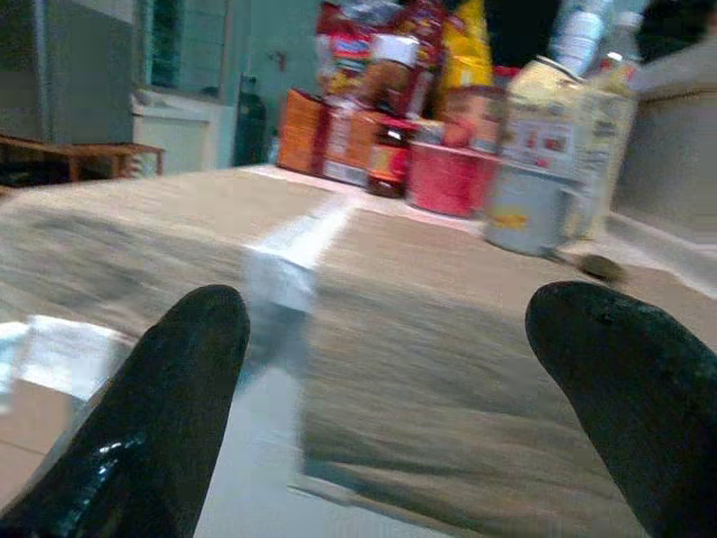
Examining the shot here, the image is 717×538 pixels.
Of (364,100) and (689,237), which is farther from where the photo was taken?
(364,100)

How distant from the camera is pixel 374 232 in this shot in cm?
40.0

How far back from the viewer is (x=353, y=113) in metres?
0.68

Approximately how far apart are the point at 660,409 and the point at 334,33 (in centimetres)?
71.0

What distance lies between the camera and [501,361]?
28.2cm

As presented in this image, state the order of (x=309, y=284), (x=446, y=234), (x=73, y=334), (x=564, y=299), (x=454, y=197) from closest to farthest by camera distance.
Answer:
1. (x=564, y=299)
2. (x=309, y=284)
3. (x=73, y=334)
4. (x=446, y=234)
5. (x=454, y=197)

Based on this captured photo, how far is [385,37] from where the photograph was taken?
64.0cm

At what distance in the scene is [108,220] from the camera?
30.6cm

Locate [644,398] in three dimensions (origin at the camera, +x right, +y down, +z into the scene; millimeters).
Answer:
(43, 20, 68)

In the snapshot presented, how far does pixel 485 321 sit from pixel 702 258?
0.31 meters

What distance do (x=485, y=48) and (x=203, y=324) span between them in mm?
685

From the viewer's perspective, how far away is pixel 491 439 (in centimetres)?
30.1

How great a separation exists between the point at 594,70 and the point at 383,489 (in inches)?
23.34

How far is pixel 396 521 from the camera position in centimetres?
35.0

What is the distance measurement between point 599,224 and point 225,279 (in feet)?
1.65

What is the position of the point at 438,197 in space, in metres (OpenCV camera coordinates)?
(0.102, -0.086, 0.574)

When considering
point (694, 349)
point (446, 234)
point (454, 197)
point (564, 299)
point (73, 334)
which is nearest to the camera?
point (694, 349)

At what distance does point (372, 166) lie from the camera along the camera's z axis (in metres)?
0.65

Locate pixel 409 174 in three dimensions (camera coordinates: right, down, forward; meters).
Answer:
(0.072, -0.128, 0.639)

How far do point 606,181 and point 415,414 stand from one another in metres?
0.44

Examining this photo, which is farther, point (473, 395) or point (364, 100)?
point (364, 100)

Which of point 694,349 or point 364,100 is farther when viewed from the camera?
point 364,100

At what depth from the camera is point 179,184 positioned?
1.472 feet
